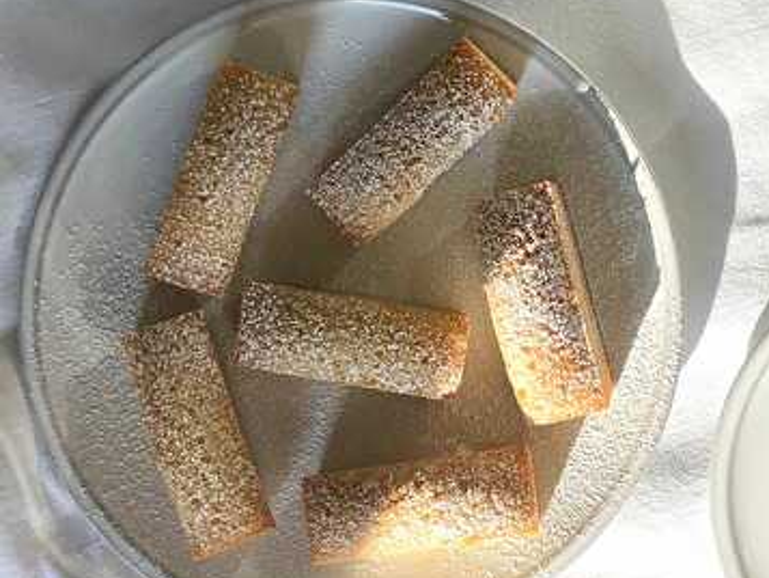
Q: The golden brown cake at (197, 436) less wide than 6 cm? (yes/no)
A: Yes.
